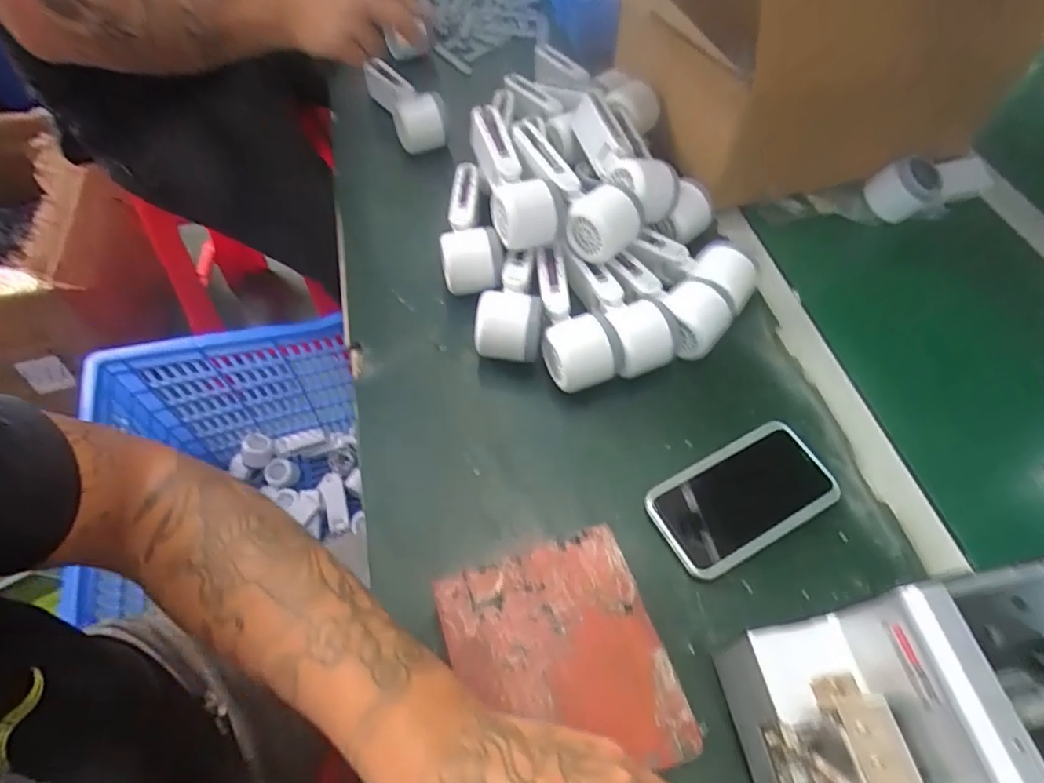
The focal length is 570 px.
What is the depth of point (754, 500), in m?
0.45
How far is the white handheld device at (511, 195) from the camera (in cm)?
55.4
